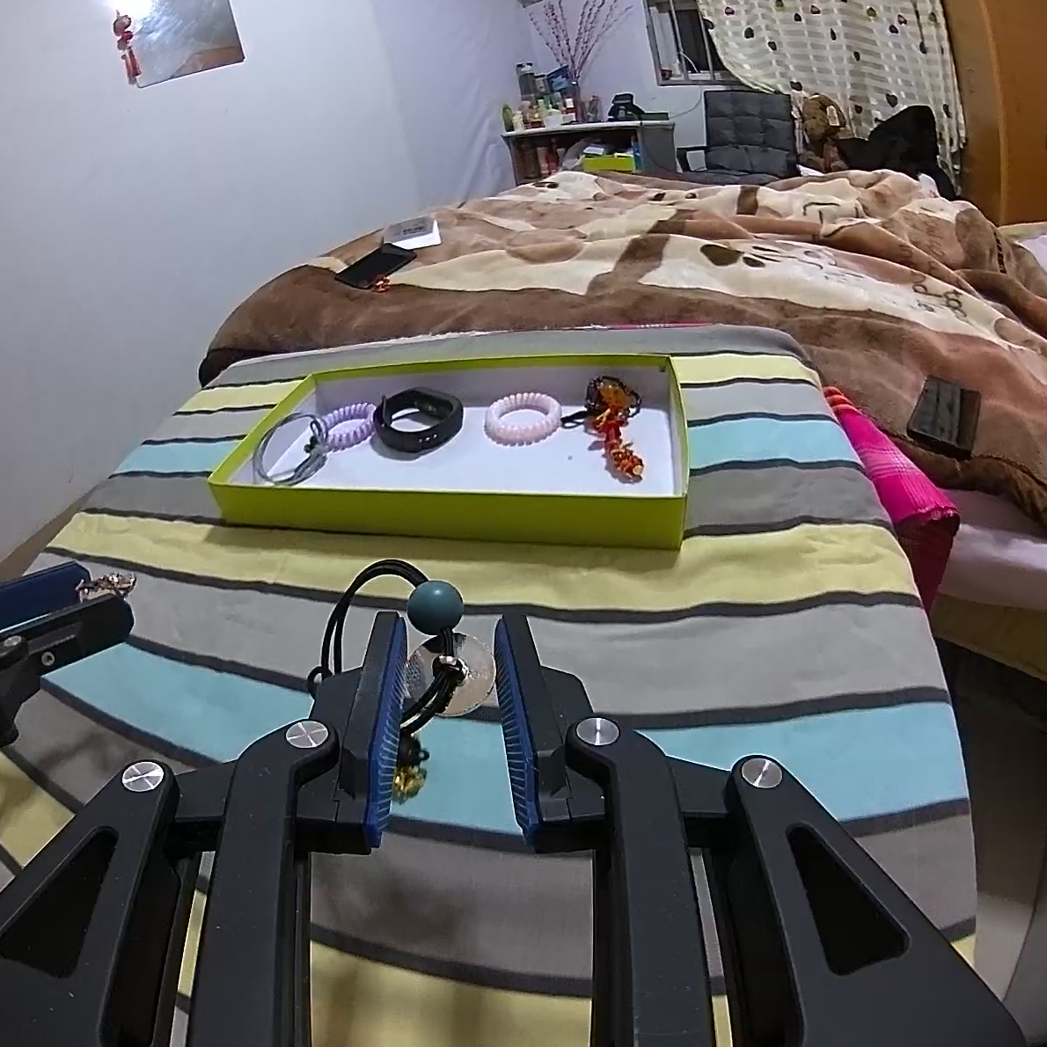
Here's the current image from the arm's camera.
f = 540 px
- Do you know how wide the teal bead is in centimetres?
- 1.3 centimeters
- Where along the depth axis is the pale disc, counting from the camera?
A) 55.3 centimeters
B) 5.8 centimeters
C) 26.0 centimeters
D) 12.2 centimeters
- D
- How far is the pale disc at (471, 651) to the teal bead at (436, 608)?
A) 5.3 centimeters
B) 1.3 centimeters
C) 10.6 centimeters
D) 2.6 centimeters
- B
